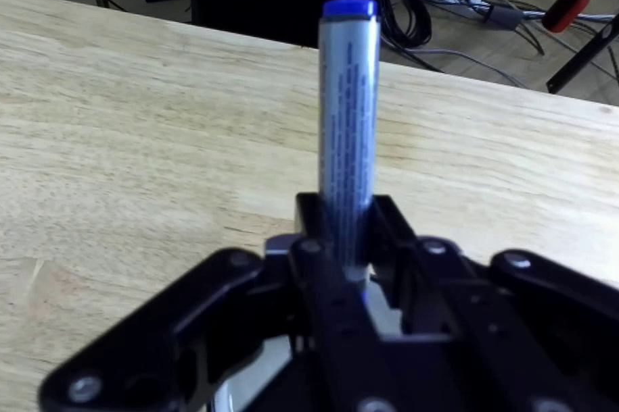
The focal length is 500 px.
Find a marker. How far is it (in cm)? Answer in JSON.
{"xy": [350, 29], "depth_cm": 14.5}
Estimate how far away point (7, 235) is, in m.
0.284
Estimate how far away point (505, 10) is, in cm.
131.2
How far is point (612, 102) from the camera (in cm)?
129.7
